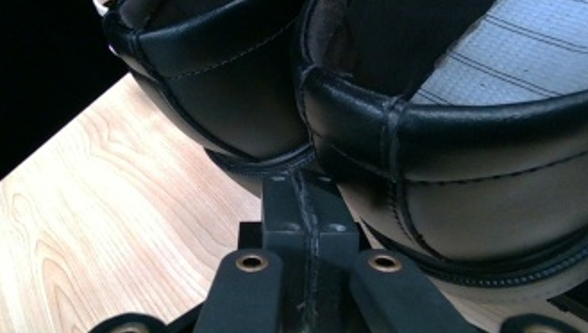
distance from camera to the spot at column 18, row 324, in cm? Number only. 30.6
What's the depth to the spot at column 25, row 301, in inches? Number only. 12.5
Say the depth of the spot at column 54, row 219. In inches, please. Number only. 14.6
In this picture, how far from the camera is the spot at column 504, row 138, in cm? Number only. 6.6
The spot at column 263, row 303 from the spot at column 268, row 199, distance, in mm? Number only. 34
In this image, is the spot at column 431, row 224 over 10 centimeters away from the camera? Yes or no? no
